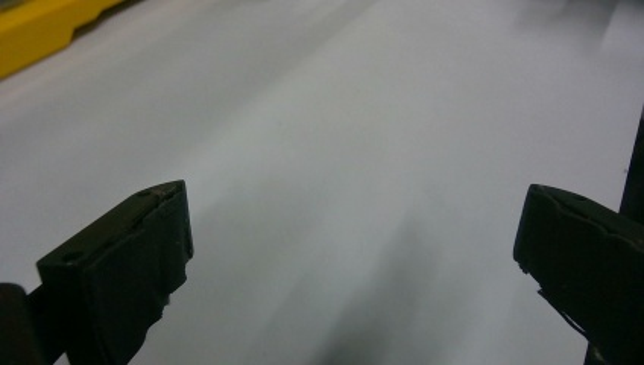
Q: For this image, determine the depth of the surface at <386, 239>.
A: About 16.1 cm
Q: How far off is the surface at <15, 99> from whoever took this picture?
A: About 18.3 cm
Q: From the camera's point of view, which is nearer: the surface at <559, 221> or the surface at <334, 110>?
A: The surface at <559, 221>
